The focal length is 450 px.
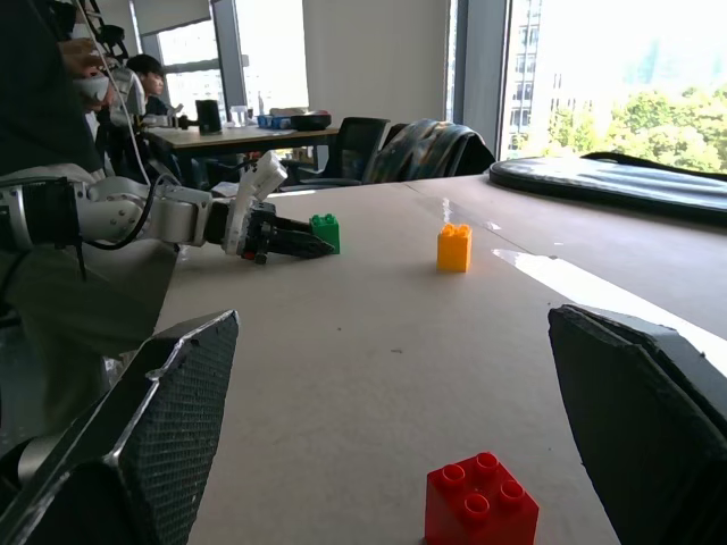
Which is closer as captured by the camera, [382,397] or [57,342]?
[382,397]

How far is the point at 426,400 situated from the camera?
27.0cm

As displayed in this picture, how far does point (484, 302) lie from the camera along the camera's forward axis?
0.379 m

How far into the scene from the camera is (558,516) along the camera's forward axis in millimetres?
192

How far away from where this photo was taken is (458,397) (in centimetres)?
27.0

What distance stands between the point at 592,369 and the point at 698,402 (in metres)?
0.021

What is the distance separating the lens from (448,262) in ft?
1.460

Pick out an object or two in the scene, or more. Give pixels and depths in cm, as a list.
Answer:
- yellow cube [453,245]: 43.6 cm
- green cube [326,233]: 50.4 cm
- red cube [483,502]: 16.1 cm

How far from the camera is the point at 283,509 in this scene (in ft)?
0.681

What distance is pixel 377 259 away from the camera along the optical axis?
486 millimetres

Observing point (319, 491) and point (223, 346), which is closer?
point (223, 346)

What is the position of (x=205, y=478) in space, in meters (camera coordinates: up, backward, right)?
(-0.038, -0.081, -0.028)

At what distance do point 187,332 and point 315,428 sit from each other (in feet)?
0.630

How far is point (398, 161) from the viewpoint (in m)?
1.072

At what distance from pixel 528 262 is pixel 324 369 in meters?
0.254

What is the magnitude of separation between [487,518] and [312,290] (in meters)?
0.289

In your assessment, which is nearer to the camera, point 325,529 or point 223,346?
point 223,346

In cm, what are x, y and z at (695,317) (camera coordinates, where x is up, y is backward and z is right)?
(-3.4, -33.2, 25.3)
